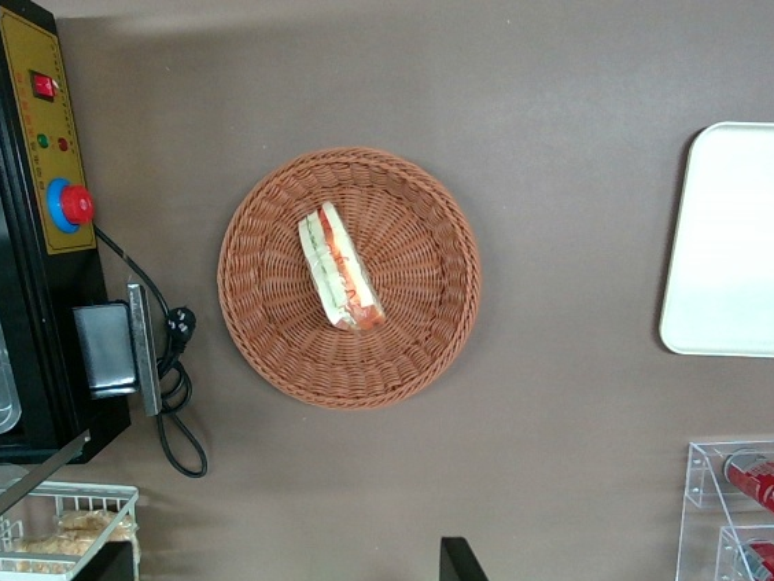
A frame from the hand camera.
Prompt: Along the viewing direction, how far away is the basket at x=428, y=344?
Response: roughly 63.0cm

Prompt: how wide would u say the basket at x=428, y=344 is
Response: roughly 29.4cm

